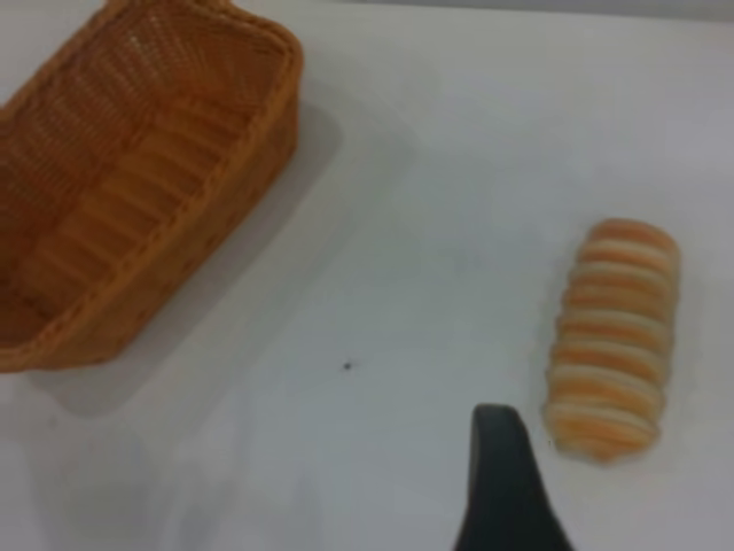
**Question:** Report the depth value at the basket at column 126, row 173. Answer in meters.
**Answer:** 0.568 meters

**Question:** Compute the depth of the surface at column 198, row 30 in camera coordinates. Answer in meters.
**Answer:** 0.530 meters

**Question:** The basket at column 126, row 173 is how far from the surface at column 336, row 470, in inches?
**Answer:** 11.9 inches

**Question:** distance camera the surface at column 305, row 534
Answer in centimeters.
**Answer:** 41.0 centimeters

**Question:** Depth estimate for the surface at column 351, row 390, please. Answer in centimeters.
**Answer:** 44.4 centimeters

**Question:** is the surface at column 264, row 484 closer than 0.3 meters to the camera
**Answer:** no

